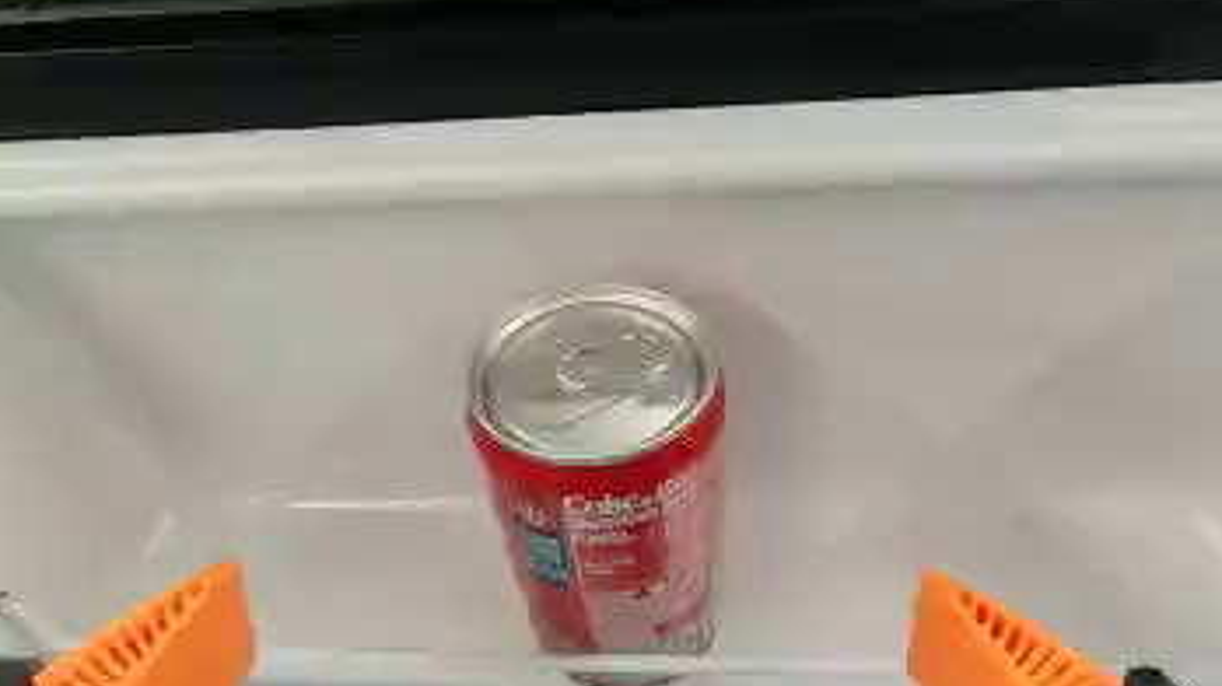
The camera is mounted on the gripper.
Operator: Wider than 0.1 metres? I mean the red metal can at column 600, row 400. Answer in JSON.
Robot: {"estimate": false}
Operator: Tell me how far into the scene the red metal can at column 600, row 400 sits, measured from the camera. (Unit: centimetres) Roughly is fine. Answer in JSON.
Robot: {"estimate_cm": 17}
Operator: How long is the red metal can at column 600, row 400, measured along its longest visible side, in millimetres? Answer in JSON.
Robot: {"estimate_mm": 90}
